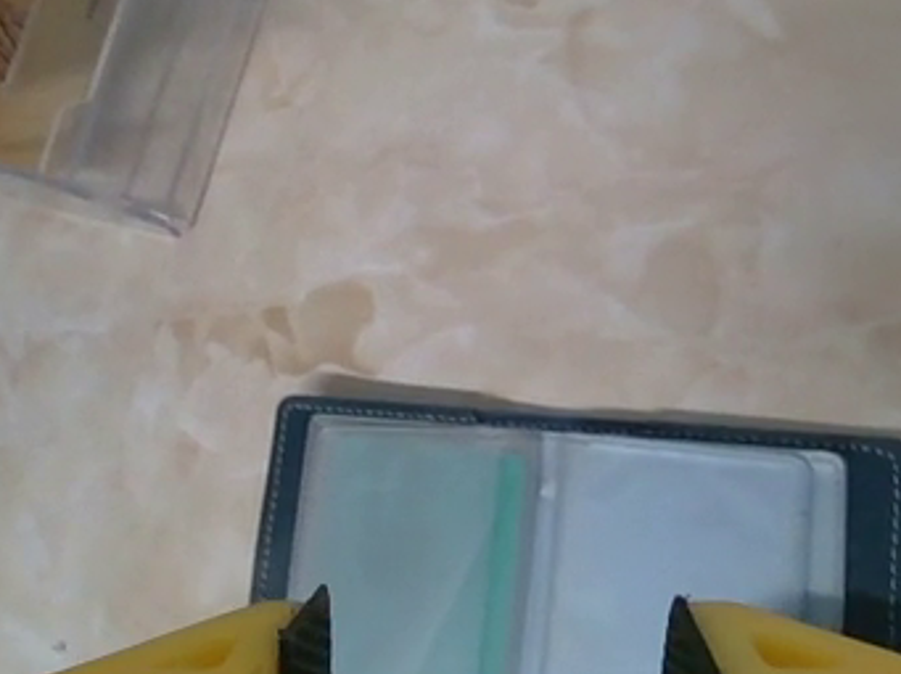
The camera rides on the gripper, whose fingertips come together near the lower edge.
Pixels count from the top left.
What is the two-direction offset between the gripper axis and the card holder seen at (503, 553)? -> The sideways and vertical offset from the gripper's axis to the card holder seen at (503, 553) is 3 mm right and 93 mm down.
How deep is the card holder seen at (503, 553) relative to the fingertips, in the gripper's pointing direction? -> 118 mm along the approach axis.
